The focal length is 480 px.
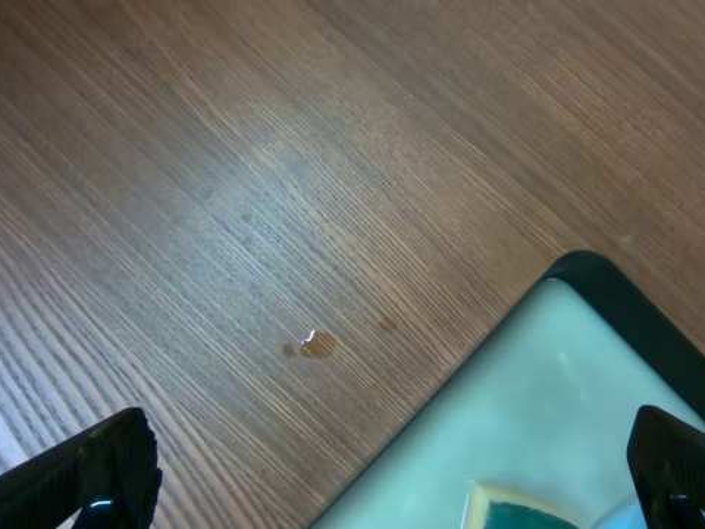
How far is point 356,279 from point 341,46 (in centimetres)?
16.2

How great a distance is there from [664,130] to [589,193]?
83 millimetres

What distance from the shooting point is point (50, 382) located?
265mm

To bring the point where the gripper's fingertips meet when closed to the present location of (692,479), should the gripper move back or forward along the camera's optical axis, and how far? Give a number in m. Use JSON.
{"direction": "back", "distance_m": 0.024}

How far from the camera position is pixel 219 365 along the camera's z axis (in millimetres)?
272

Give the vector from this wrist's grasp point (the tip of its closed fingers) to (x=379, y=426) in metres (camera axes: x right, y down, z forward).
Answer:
(0.008, 0.058, 0.174)

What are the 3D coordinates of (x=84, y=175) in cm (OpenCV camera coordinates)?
(-15.7, -5.2, 29.3)

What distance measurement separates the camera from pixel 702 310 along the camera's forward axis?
296 mm

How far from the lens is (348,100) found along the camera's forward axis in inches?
12.41

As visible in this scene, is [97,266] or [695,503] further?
[97,266]

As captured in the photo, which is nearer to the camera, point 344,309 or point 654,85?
point 344,309

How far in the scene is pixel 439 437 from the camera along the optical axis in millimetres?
266

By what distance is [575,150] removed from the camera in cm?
31.8

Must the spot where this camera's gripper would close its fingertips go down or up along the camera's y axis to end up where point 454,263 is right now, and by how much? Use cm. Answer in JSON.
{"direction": "up", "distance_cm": 3.4}

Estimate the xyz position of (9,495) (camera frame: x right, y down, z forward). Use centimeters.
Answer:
(-4.5, 3.1, 6.7)

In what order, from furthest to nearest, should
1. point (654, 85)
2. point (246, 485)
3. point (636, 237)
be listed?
1. point (654, 85)
2. point (636, 237)
3. point (246, 485)

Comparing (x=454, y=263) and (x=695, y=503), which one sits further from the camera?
(x=454, y=263)

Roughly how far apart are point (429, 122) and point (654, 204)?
6.53 inches

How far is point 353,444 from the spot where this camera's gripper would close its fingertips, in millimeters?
184

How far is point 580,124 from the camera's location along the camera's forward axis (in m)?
0.323

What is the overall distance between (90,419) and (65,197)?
127 millimetres

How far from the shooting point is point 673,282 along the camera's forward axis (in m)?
0.300

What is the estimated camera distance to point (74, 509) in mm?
78

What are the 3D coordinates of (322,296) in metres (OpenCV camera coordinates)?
(-0.017, 0.019, 0.284)

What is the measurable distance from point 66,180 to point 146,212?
0.050 meters

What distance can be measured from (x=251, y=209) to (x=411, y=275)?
10.5 centimetres

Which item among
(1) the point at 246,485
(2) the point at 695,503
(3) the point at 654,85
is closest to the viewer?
(2) the point at 695,503
